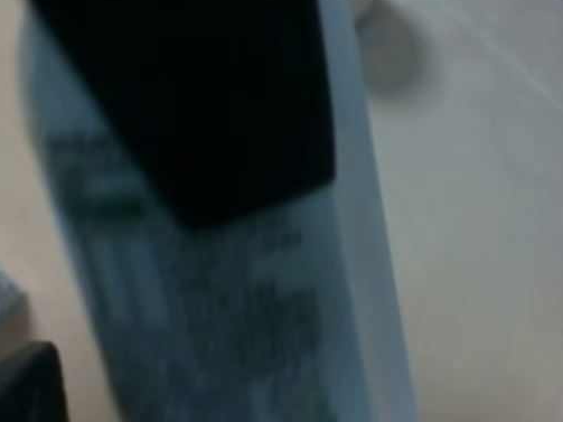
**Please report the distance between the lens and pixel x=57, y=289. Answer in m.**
0.362 metres

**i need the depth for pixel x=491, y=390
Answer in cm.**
37.0 centimetres

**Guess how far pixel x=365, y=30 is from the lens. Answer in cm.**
45.7 centimetres

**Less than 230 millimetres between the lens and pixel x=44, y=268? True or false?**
false

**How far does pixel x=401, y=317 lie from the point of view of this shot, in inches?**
14.9 inches

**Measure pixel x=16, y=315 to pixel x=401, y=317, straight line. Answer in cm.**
20.2 centimetres

